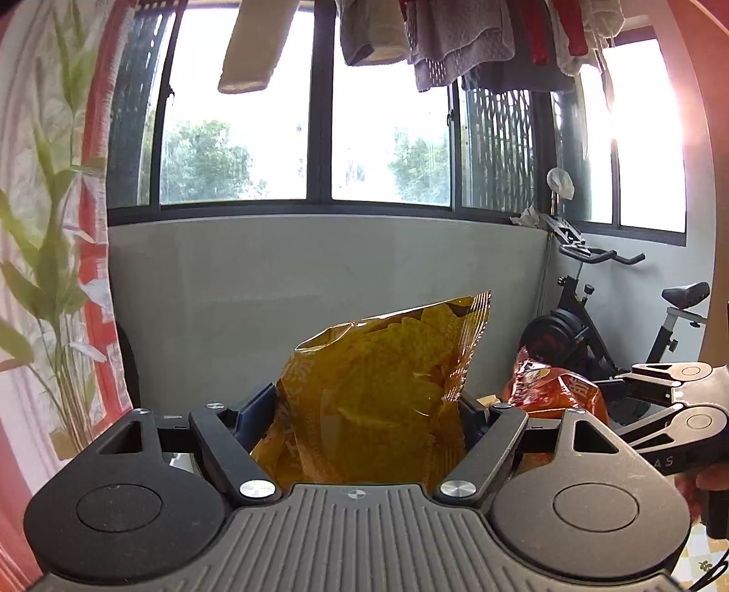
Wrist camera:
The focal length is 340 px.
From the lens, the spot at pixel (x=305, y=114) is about 1.381 m away.
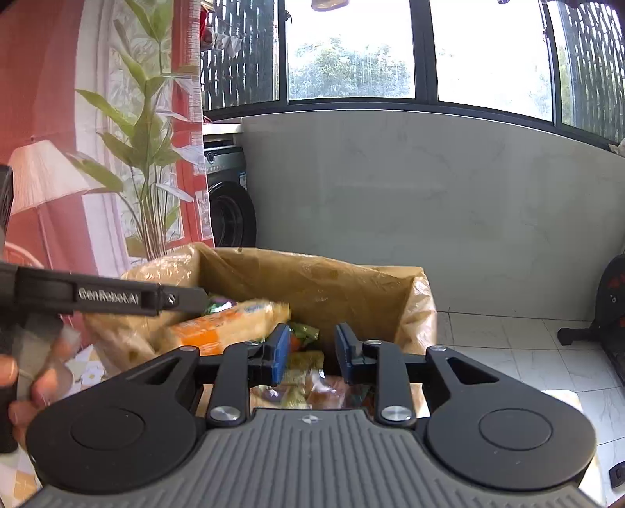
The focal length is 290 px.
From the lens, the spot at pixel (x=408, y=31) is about 1.069 m away.
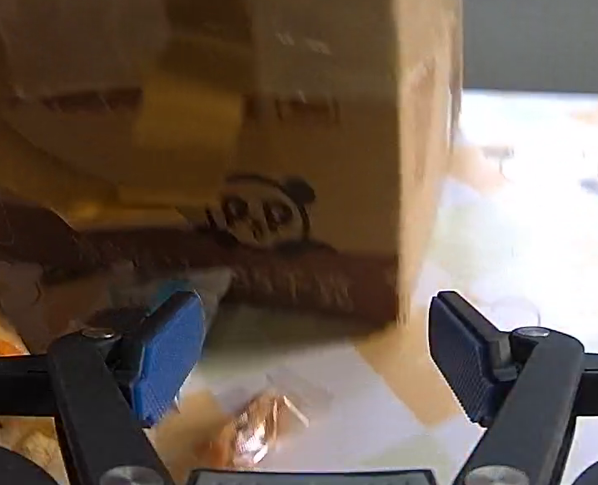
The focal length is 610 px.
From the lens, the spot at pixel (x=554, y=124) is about 0.375 m away.
